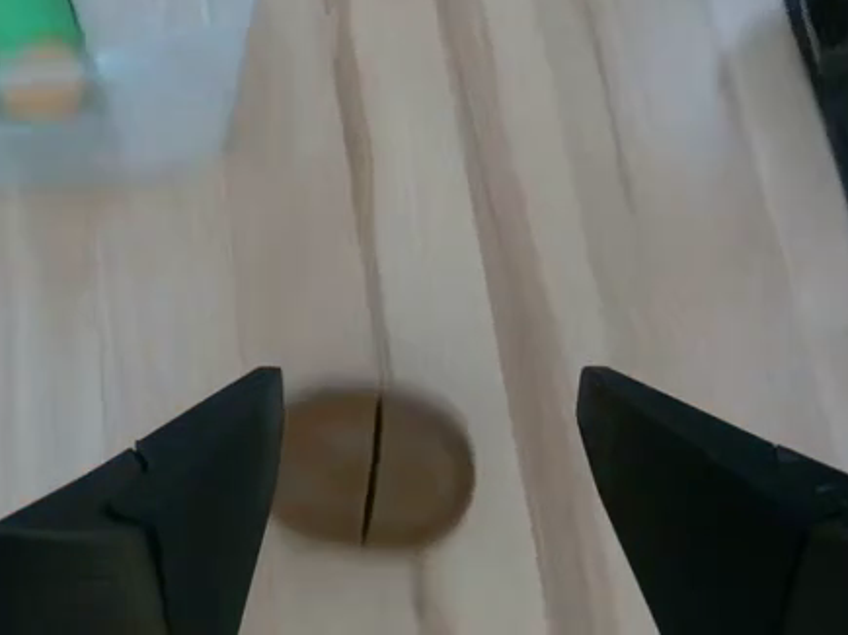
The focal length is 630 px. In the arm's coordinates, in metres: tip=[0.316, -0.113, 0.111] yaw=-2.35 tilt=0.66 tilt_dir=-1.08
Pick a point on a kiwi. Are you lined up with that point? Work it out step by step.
Kiwi: pixel (377, 468)
Going straight down, the gripper lands at: (354, 429)
Offset right in the picture ≈ 0.006 m
Offset up in the picture ≈ -0.011 m
Picture right, in the arm's axes = (cos(yaw), sin(yaw)) = (cos(-2.35), sin(-2.35)) = (-0.703, -0.711)
Picture up, in the arm's axes = (-sin(yaw), cos(yaw)) = (0.711, -0.703)
Move = offset right · picture right + offset up · picture up = 0.006 · (-0.703, -0.711) + (-0.011) · (0.711, -0.703) = (-0.012, 0.003) m
New position = tip + move = (0.316, -0.113) + (-0.012, 0.003) = (0.304, -0.110) m
Length of the move = √((-0.012)² + 0.003²) = 0.012 m
Lined up (within 0.02 m)? 0.012 < 0.02, so yes
